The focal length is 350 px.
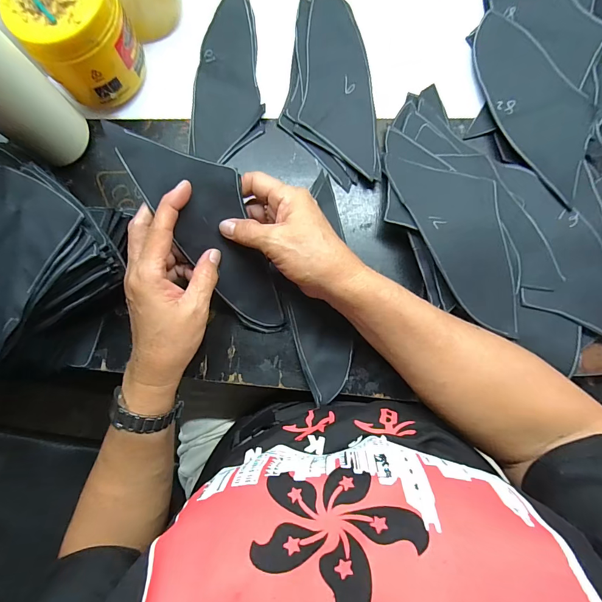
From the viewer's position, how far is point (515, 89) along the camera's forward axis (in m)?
0.352

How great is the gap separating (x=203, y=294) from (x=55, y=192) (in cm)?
14.6

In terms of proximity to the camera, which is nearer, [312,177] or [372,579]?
[372,579]

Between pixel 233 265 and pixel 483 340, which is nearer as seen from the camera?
pixel 483 340

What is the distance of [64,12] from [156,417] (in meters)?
0.341

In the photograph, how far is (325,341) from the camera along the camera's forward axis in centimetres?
33.5

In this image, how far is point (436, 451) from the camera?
0.277 meters

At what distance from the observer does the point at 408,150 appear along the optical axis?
1.141 ft

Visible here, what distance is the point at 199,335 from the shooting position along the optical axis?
27.9cm

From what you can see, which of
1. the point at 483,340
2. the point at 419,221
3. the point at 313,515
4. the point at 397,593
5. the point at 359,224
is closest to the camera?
the point at 397,593

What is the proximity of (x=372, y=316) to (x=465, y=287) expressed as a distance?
9.6 cm

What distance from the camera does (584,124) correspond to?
1.110ft

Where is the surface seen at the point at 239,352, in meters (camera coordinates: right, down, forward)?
(-0.063, 0.052, 0.339)

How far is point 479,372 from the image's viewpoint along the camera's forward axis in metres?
0.269

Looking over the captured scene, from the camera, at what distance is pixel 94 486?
0.285m

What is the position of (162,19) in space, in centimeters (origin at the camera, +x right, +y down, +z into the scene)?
(-14.3, -28.5, 35.1)

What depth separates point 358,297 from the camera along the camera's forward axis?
10.68 inches

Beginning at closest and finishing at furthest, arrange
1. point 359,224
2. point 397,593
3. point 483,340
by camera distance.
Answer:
point 397,593, point 483,340, point 359,224

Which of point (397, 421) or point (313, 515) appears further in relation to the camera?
point (397, 421)

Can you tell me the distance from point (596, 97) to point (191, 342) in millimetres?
415

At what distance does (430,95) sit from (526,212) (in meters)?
0.147

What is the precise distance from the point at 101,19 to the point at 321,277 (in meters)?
0.285

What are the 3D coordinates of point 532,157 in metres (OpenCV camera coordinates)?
(0.205, -0.127, 0.339)
